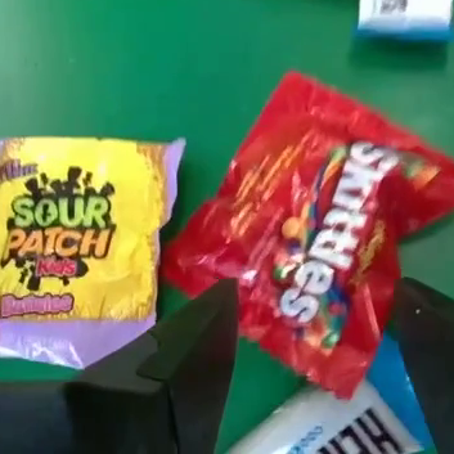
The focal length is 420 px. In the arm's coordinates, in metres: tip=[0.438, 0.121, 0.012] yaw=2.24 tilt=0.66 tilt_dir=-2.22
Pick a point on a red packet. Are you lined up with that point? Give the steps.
Red packet: at (338, 183)
Where the gripper would land if lowered vertically: (323, 300)
Offset right in the image ≈ 0.005 m
Offset up in the image ≈ 0.033 m
Image right, in the arm's axes = (cos(yaw), sin(yaw)) = (cos(2.24), sin(2.24)) = (-0.620, 0.784)
Image up, in the arm's axes = (-sin(yaw), cos(yaw)) = (-0.784, -0.620)
Move = offset right × image right + offset up × image up = 0.005 × (-0.620, 0.784) + 0.033 × (-0.784, -0.620) = (-0.029, -0.017) m
Target = tip + move = (0.438, 0.121) + (-0.029, -0.017) = (0.409, 0.104) m
Distance to move = √((-0.029)² + (-0.017)²) = 0.034 m
Lined up (within 0.02 m)? 0.034 ≥ 0.02, so no
